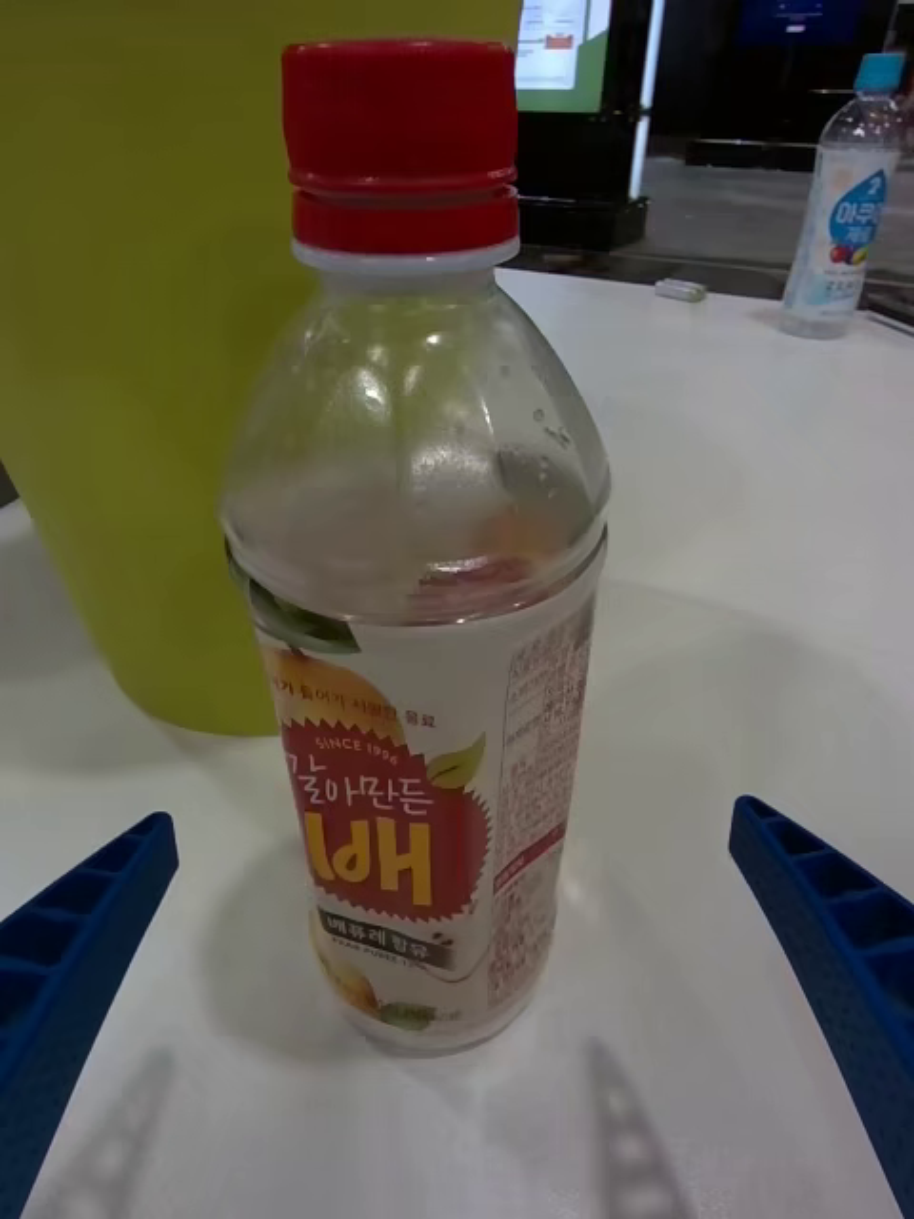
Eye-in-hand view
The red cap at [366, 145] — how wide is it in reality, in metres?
0.029 metres
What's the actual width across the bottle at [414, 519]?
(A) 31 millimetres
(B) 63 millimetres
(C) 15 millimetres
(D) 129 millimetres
(B)
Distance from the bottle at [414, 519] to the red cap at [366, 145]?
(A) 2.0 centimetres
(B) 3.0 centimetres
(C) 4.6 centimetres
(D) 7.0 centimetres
(C)
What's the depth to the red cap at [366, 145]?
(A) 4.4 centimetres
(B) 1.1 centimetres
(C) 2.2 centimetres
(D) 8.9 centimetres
(D)
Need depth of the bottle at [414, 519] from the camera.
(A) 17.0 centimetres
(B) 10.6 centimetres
(B)
